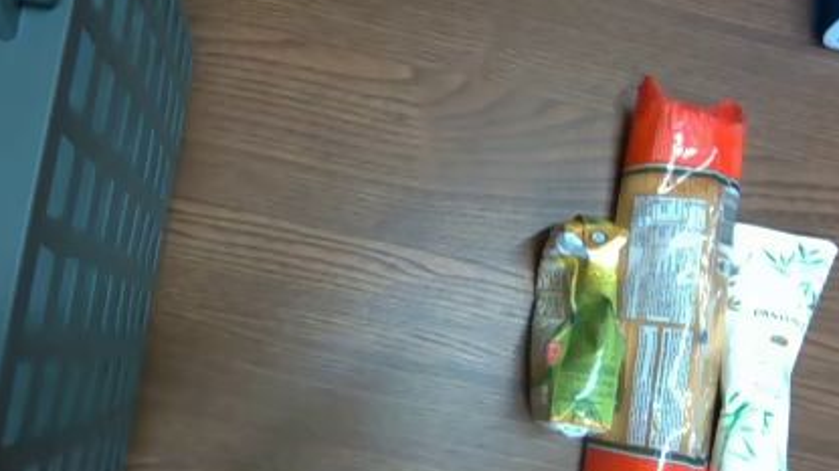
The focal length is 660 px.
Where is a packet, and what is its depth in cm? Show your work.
Position in the image: (577, 342)
Opposite edges: (575, 435), (579, 217)
Size in the image = sqrt((579 - 575)^2 + (435 - 217)^2) = 218 px
True size: about 12.9 cm
Depth = focal length * true size / size in the image = 660 * 12.9 / 218 = 39.1 cm
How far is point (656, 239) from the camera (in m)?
0.42
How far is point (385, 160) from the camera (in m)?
0.44
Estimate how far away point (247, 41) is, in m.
0.44
